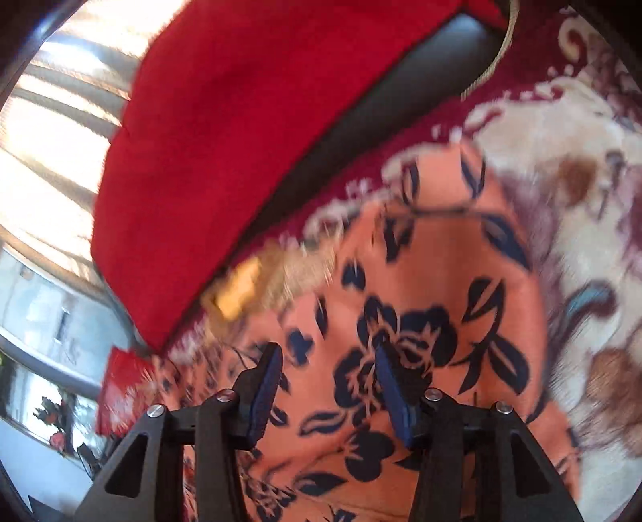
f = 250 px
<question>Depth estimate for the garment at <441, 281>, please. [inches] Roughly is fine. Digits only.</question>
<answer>5</answer>
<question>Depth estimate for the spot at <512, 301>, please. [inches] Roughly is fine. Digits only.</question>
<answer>3</answer>
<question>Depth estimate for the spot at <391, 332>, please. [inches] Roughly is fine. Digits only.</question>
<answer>6</answer>
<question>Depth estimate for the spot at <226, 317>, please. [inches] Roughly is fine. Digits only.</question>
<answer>11</answer>
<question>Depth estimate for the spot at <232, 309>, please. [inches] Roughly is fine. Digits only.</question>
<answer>11</answer>
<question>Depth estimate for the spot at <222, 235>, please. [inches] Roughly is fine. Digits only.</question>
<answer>16</answer>
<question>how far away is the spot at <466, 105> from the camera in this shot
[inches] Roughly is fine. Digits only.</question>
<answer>7</answer>
